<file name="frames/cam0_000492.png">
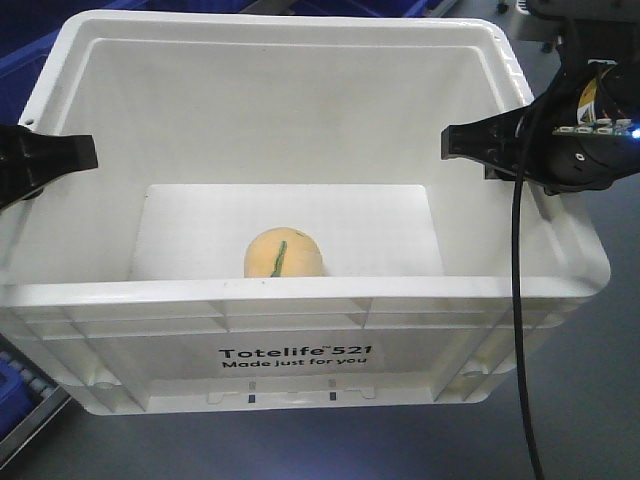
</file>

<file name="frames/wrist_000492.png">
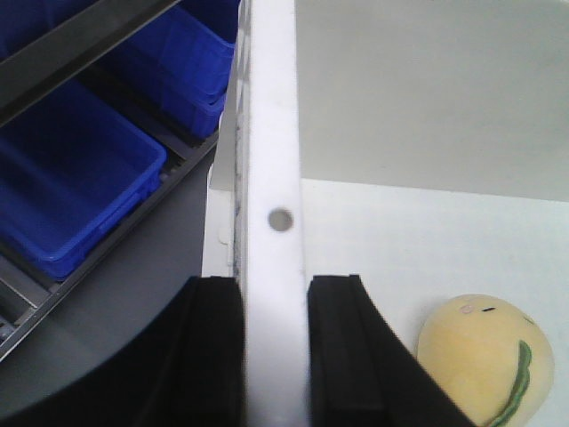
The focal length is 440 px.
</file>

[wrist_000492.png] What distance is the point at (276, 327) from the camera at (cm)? 8.9 cm
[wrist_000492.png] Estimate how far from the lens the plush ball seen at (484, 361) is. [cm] 24.8 cm
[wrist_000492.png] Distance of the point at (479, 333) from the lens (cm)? 25.7 cm
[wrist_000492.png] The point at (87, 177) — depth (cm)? 112.4 cm
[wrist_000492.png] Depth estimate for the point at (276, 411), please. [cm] 8.3 cm
